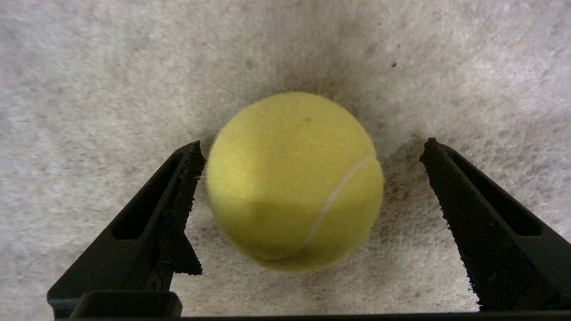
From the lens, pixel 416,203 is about 15 cm away.
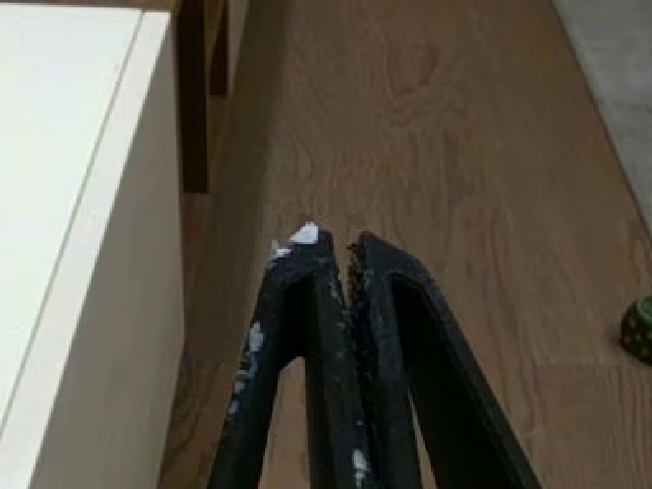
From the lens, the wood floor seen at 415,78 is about 145 cm away.
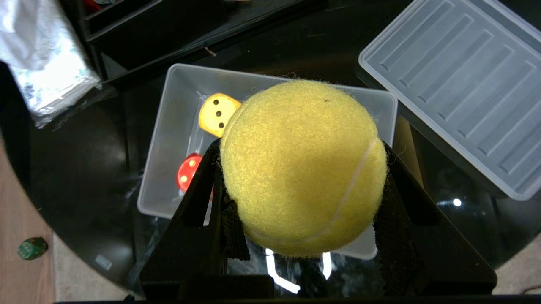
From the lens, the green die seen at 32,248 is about 82 cm away.
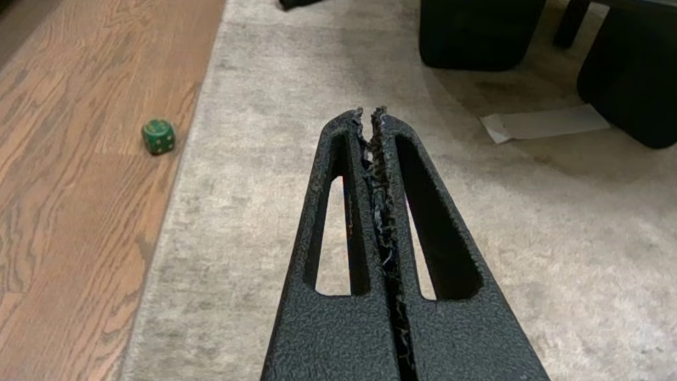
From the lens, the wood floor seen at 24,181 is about 92 cm away.
